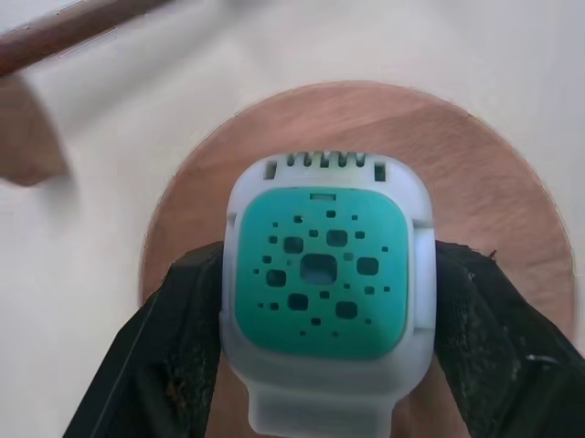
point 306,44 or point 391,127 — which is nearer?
point 391,127

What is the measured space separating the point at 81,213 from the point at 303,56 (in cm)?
12.5

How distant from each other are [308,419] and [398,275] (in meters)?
0.038

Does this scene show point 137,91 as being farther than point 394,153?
Yes

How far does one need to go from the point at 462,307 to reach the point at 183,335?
56mm

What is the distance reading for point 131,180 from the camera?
0.164 metres

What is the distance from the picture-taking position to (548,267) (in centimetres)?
11.3

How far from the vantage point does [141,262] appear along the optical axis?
0.494 feet

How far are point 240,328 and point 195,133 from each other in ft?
0.358

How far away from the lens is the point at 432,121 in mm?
134

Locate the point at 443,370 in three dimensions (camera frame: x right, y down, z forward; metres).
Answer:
(0.034, 0.034, 0.080)

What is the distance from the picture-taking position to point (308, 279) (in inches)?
3.21

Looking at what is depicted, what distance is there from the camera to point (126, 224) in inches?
6.20

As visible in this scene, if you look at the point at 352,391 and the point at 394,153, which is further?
the point at 394,153

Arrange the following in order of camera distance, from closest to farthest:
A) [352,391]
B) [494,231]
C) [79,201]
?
[352,391], [494,231], [79,201]

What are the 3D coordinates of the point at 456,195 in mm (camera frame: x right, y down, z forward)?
(57, -9, 125)

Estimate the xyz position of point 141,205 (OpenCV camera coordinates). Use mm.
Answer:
(-67, -7, 159)

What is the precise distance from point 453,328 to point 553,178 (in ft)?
0.288

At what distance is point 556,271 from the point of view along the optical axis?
0.113m

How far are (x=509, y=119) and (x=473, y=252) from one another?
0.270 ft

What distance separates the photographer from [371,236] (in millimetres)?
81

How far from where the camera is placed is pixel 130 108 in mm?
174

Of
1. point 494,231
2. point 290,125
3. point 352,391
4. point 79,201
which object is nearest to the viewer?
point 352,391
